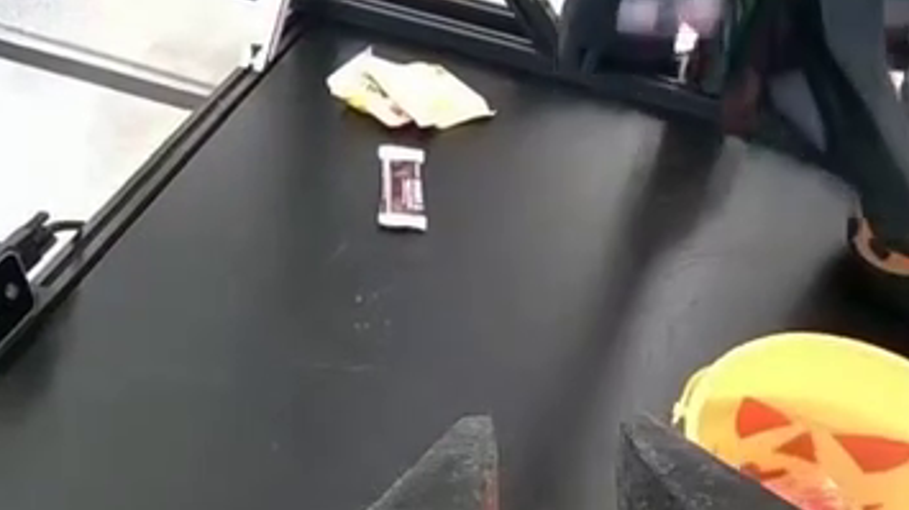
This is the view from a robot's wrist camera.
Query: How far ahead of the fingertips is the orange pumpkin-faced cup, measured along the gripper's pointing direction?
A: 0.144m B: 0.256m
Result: B
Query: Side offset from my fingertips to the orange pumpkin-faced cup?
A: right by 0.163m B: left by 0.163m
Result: A
